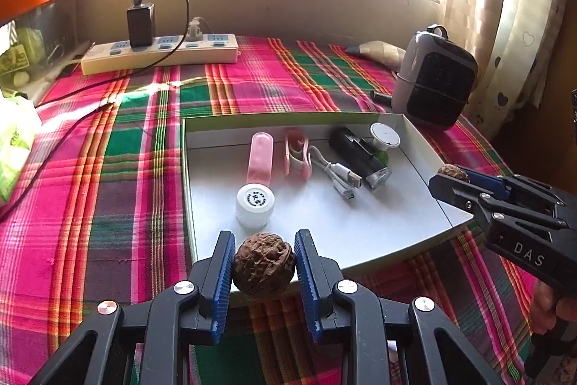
Prompt: Camera-relative depth: does the plaid cloth at (97, 232) move closer or farther to get to the power strip?
A: closer B: farther
Response: B

Prompt: The plaid cloth at (97, 232) is the destination. Which way should the walnut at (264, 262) be pushed: left or right?
A: right B: left
Response: B

Prompt: Relative position in the image: is the power strip right or left of the plaid cloth at (97, 232)?
A: left B: right
Response: B

Prompt: For the power strip to reach the walnut, which depth direction relative to the camera is needed: farther or closer?
A: closer B: farther
Response: A

Prompt: Compared with the power strip, is the walnut down or up in the picture?
A: down B: up
Response: A

